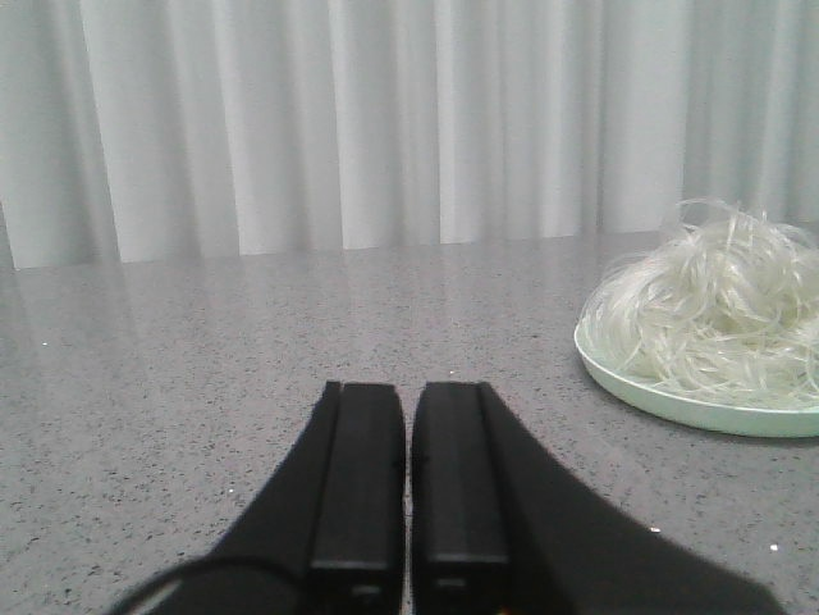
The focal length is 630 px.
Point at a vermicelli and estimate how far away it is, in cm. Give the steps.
Pixel: (717, 308)
Endpoints: (698, 222), (698, 399)
Size in the image = 399 - 222 = 177 px
Actual size ≈ 10.6 cm
Distance from the camera = focal length × actual size / size in the image = 630 × 10.6 / 177 = 37.7 cm
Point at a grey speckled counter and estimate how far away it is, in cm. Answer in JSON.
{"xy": [256, 359], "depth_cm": 46.8}
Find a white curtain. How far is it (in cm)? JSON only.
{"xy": [320, 115], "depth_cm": 77.1}
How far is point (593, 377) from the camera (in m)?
0.380
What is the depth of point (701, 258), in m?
0.362
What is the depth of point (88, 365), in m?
0.479
